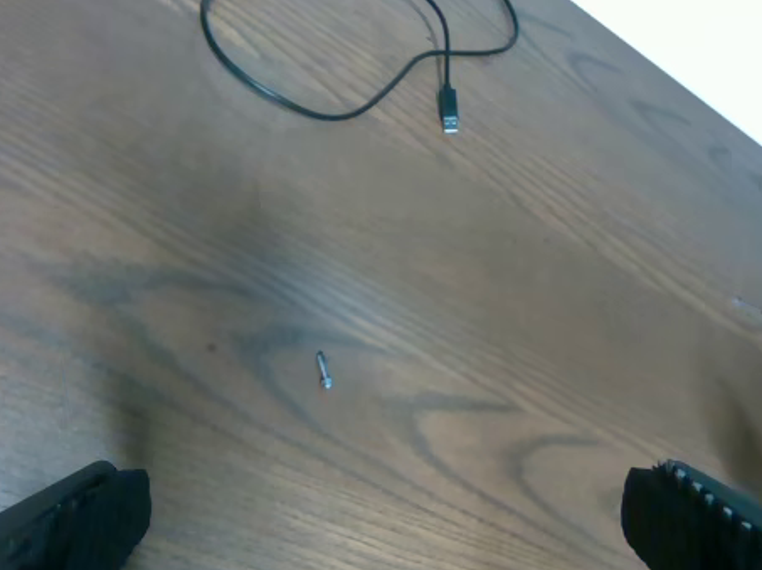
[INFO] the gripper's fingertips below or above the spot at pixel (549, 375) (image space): below
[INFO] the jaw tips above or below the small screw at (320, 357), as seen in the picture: below
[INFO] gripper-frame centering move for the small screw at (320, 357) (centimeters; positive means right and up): [-4.3, -12.1]
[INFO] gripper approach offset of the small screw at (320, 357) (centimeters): 23.4
